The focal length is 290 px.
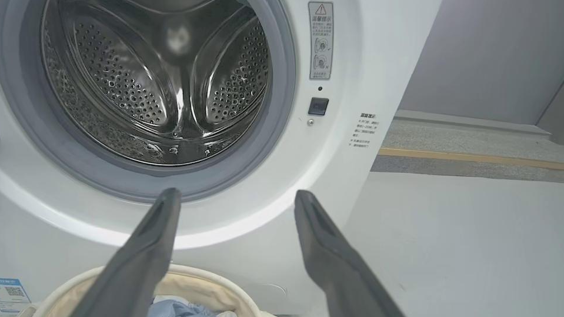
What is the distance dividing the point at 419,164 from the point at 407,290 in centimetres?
69.9

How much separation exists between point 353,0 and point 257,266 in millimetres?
407

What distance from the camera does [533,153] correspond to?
60.22 inches

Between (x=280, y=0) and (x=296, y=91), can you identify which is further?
(x=296, y=91)

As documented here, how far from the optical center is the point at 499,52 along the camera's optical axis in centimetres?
151.7

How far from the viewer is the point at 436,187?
4.174ft

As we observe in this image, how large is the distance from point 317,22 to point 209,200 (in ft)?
0.904

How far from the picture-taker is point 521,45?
1.520 m

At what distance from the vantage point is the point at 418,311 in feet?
2.324

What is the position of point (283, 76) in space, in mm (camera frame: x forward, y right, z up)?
(339, 1, 94)

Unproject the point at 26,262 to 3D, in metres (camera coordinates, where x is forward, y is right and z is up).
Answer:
(0.381, -0.386, -0.157)

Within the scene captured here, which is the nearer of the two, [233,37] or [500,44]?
[233,37]

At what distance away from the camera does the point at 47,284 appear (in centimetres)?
41.3

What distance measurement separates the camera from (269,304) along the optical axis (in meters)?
0.557

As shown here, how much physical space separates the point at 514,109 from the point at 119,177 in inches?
81.19

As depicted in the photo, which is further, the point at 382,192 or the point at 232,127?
the point at 382,192

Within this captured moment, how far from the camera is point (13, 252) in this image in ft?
1.207
